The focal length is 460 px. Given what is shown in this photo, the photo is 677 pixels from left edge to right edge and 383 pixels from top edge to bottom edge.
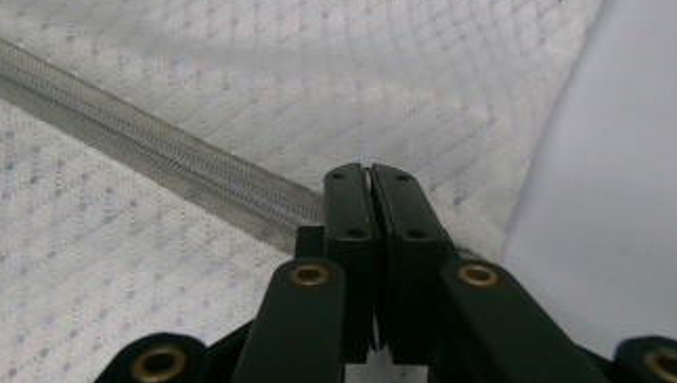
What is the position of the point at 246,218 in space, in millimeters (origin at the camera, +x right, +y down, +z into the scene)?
(-21, 6, 105)

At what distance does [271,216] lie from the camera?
102 millimetres

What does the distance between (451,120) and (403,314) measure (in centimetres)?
6.5

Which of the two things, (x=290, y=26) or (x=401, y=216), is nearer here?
(x=401, y=216)

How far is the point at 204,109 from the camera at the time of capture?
12.5cm

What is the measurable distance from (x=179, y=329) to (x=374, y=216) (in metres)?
0.052

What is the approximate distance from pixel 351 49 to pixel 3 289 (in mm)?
117

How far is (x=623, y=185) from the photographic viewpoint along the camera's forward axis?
111 millimetres

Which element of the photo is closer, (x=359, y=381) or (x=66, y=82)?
(x=359, y=381)

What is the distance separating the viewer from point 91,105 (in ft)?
0.400

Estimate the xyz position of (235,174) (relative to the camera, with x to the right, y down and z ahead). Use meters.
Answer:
(-0.024, -0.004, 0.105)

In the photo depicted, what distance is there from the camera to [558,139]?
117 mm

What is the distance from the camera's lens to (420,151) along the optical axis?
4.76 inches

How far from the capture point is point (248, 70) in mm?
135

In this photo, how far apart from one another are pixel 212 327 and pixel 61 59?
10.3 cm

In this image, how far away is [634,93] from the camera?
0.121 m

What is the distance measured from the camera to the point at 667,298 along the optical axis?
100 mm

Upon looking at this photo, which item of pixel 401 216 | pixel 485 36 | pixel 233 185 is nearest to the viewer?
pixel 401 216

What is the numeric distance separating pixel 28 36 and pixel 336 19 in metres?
0.101

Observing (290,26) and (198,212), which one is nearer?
(198,212)

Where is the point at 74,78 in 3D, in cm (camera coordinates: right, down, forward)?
(-7.9, -3.4, 13.3)

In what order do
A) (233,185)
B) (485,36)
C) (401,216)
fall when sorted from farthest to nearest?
(485,36) → (233,185) → (401,216)

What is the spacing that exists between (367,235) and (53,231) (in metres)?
0.096
